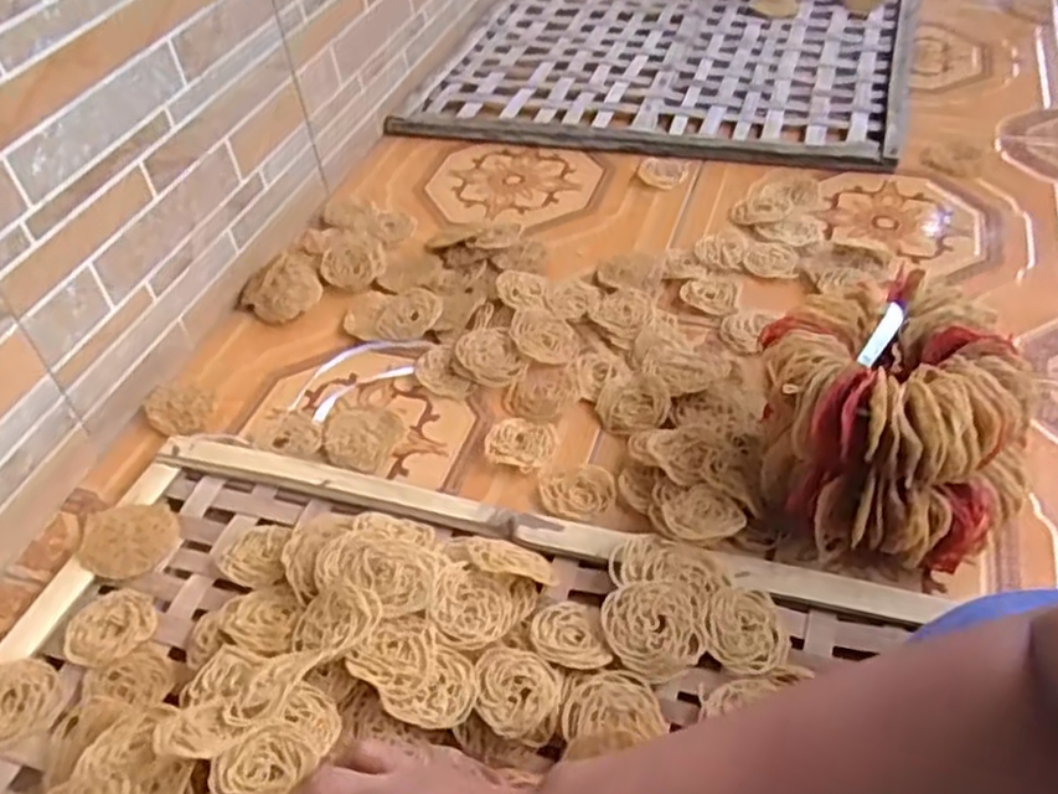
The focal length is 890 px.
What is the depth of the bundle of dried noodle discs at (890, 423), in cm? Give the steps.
Endpoints: (909, 271), (909, 572)
Physical span ~ 20.9 cm
Span in the image = 572 - 271 = 301 px
Depth = focal length * physical span / span in the image = 890 * 20.9 / 301 = 61.8 cm
